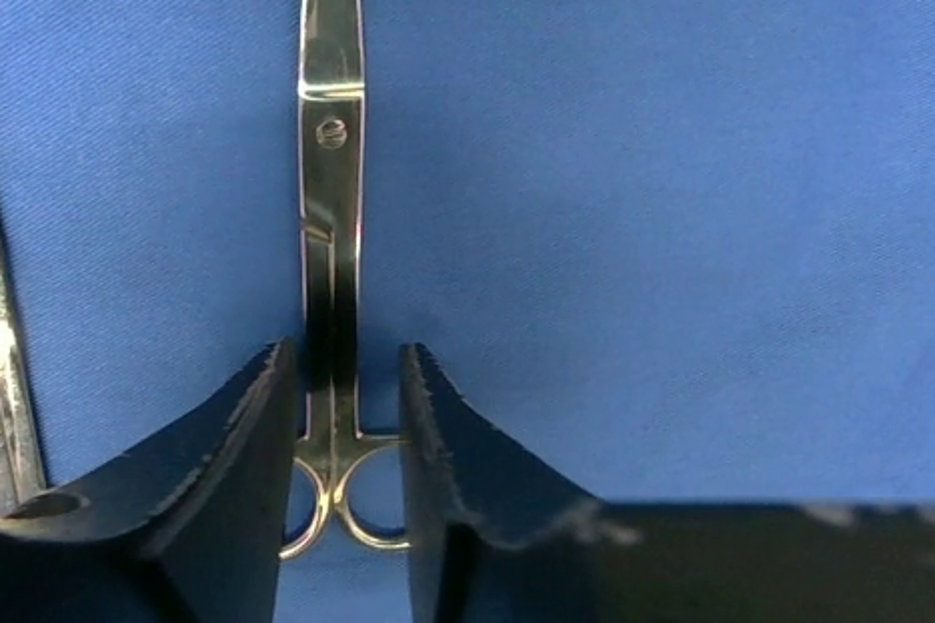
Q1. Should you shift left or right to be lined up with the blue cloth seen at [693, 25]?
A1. right

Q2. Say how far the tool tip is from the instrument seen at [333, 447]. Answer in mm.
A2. approximately 21 millimeters

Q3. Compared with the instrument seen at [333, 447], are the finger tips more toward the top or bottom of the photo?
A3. top

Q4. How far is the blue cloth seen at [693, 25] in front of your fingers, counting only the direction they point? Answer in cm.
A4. approximately 4.1 centimeters

